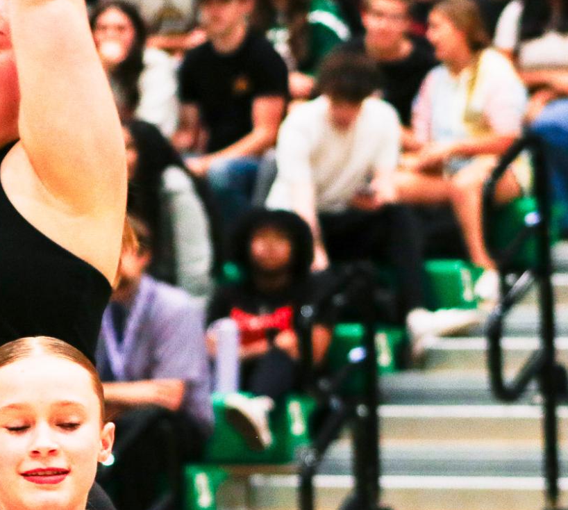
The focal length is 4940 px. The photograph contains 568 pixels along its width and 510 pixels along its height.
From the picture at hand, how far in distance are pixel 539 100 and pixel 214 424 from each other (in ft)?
6.91

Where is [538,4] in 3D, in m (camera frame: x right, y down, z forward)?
(0.88, -0.87, 17.17)

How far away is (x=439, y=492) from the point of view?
607 inches

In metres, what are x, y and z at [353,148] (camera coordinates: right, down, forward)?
(0.23, -0.35, 16.23)

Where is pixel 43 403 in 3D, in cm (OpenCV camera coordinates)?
(-26, 16, 539)

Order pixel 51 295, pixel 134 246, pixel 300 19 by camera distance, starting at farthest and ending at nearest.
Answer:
pixel 300 19 → pixel 134 246 → pixel 51 295

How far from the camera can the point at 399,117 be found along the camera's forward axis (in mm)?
17627

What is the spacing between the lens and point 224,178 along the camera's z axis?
17157mm

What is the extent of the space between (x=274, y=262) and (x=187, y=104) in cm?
198

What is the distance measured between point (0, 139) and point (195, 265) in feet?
32.7

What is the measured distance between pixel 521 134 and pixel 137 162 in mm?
1363

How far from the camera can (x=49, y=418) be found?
213 inches

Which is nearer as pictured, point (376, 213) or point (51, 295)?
point (51, 295)

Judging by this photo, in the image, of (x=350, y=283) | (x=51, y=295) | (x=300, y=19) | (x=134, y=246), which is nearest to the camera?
(x=51, y=295)

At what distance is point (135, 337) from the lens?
14.9 metres

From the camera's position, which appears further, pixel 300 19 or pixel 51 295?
pixel 300 19

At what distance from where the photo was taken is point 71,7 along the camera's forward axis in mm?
5674

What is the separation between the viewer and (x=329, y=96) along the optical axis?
16.2m

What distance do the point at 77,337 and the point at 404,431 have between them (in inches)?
404

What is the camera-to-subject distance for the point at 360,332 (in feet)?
52.7

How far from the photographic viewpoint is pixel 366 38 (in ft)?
58.4

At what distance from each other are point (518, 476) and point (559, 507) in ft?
2.96
